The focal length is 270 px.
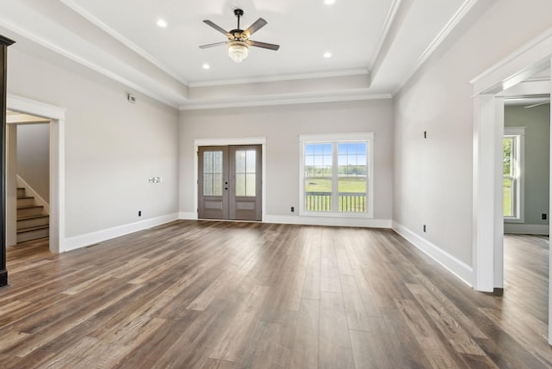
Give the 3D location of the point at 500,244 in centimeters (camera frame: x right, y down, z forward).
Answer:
(239, 63, 293)

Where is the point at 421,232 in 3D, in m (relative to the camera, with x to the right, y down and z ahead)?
(2.42, 0.80, 4.55)

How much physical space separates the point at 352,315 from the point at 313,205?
464cm

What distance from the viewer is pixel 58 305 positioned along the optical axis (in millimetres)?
2421

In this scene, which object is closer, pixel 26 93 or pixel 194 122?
pixel 26 93

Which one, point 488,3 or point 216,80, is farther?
point 216,80

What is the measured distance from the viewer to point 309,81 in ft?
20.3

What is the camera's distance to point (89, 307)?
94.3 inches

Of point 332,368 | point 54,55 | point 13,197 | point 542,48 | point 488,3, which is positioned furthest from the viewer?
point 13,197

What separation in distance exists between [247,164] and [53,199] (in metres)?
4.22

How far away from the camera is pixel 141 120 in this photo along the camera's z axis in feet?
19.6

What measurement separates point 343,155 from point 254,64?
3.04 m

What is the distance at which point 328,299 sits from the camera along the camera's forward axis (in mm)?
2640

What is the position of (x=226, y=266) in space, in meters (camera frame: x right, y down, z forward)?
(-0.67, 1.10, 3.59)

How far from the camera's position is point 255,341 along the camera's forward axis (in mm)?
1938

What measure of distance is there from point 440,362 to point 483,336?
0.60 meters

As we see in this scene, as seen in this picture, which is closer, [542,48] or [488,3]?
[542,48]

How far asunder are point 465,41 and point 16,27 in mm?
5513

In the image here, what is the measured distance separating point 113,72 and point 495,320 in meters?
6.45

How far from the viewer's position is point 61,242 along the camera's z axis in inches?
165

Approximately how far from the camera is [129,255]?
4.02m

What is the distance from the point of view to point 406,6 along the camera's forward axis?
3233mm

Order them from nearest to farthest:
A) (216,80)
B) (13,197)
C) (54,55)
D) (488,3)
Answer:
(488,3)
(54,55)
(13,197)
(216,80)
